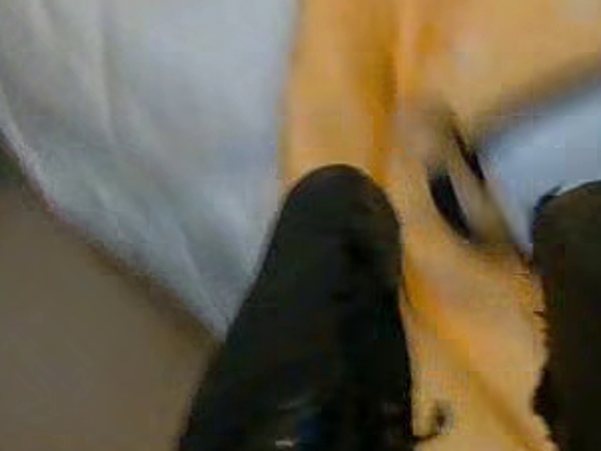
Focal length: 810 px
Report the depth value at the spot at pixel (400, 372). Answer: approx. 0.084 m
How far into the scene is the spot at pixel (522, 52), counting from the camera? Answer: approx. 0.203 m
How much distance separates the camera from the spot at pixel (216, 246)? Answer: approx. 0.327 m
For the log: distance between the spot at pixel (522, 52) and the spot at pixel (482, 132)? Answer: approx. 0.027 m
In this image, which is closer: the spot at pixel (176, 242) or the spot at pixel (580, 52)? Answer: the spot at pixel (580, 52)
